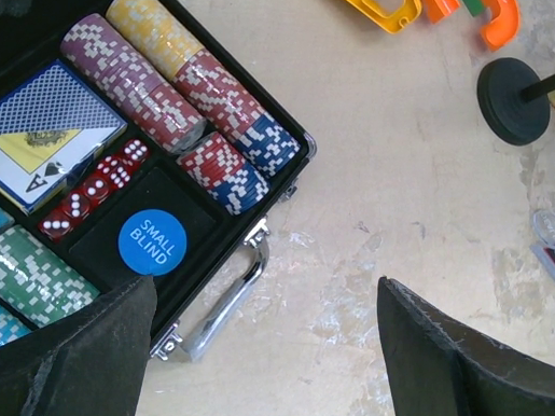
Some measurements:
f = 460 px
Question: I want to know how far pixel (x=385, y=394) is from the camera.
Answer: Approximately 41.6 cm.

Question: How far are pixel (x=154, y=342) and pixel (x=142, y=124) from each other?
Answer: Approximately 15.4 cm.

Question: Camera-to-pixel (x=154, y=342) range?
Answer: Approximately 31.4 cm.

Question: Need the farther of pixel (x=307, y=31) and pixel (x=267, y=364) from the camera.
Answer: Pixel (x=307, y=31).

